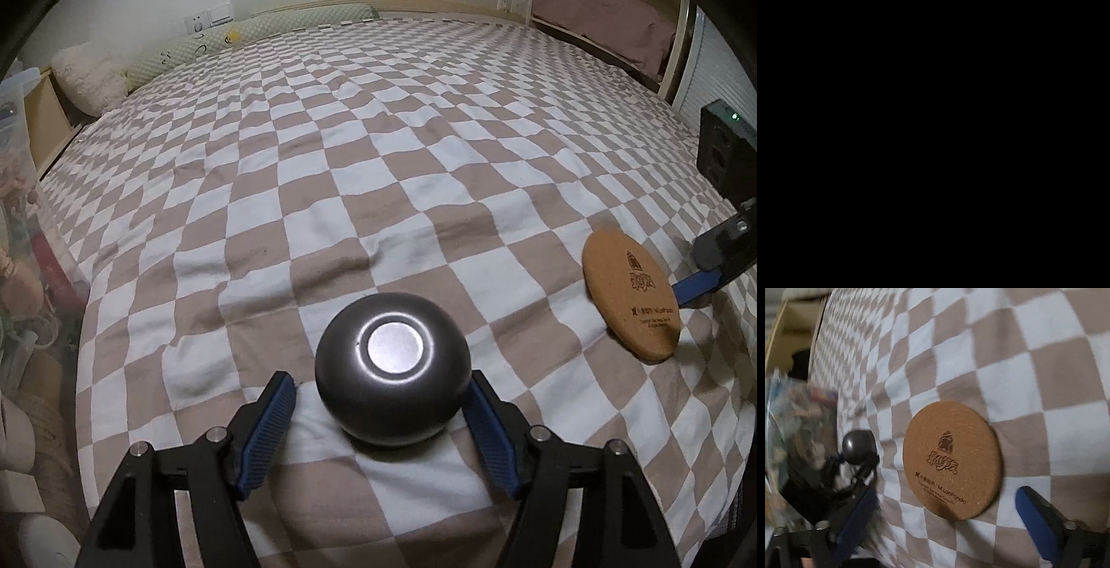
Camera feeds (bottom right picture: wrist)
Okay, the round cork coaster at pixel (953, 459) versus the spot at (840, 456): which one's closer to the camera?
round cork coaster at pixel (953, 459)
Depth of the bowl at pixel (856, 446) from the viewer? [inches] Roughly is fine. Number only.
9
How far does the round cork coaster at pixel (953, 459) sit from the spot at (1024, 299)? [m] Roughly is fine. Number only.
0.13
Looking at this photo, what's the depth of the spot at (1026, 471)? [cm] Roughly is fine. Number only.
9
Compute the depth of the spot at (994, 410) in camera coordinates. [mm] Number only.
110
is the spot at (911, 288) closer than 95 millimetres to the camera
no
